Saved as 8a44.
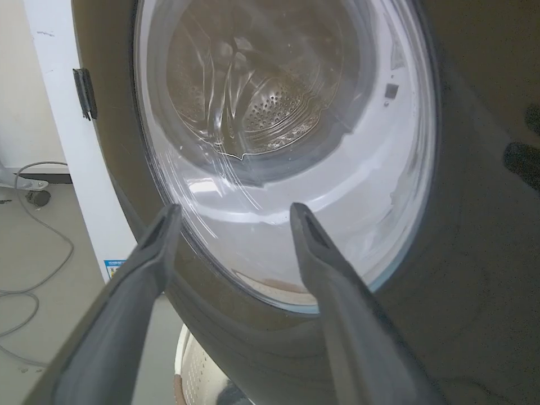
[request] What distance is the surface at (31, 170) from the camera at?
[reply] 87.9 cm
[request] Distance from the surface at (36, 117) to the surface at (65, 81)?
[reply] 68.2 cm
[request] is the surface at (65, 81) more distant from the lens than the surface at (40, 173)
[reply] no
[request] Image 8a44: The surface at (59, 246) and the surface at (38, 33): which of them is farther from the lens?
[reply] the surface at (59, 246)
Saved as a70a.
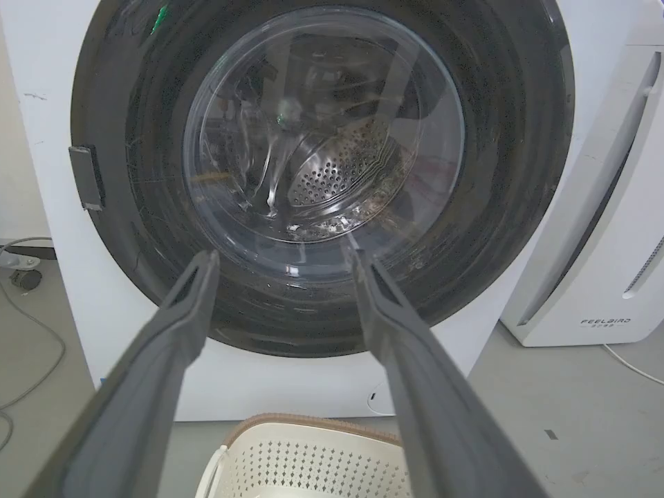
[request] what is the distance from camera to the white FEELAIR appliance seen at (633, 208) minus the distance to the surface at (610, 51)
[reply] 31.6 cm
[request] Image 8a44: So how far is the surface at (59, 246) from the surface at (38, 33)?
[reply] 61.6 cm
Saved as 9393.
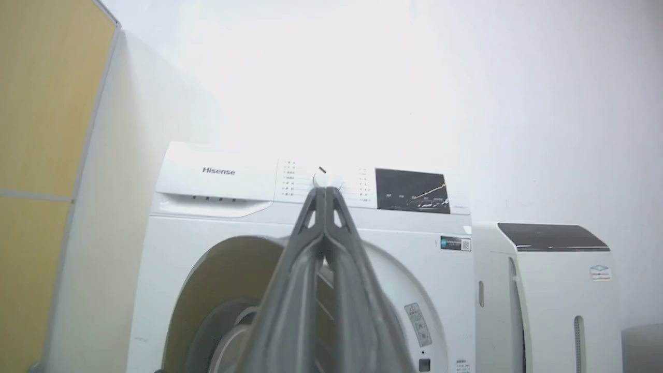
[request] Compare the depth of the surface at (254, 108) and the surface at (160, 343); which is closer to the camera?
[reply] the surface at (160, 343)
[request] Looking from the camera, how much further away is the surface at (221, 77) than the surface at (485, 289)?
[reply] 12.4 cm
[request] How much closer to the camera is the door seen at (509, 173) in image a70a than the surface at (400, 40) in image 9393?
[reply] 60.3 cm
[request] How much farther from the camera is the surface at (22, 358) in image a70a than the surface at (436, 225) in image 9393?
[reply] 12.1 cm
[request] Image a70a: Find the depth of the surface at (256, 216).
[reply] 41.9 cm
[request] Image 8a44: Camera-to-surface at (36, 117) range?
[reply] 79.0 cm
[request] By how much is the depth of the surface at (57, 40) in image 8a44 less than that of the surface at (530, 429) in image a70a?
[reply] 39.4 cm
